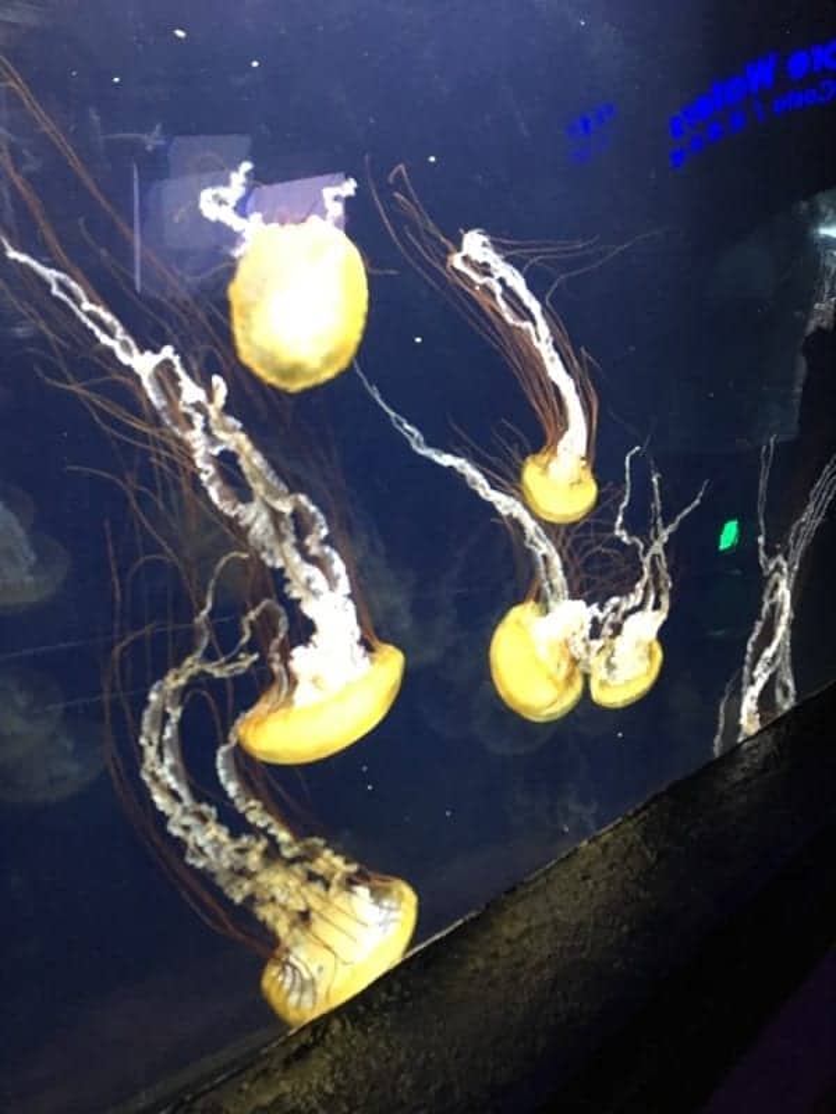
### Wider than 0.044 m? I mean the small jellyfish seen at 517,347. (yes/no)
Yes.

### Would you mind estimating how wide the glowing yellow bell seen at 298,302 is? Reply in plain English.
roughly 0.12 m

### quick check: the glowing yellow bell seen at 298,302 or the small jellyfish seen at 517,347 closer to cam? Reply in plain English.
I'd say the glowing yellow bell.

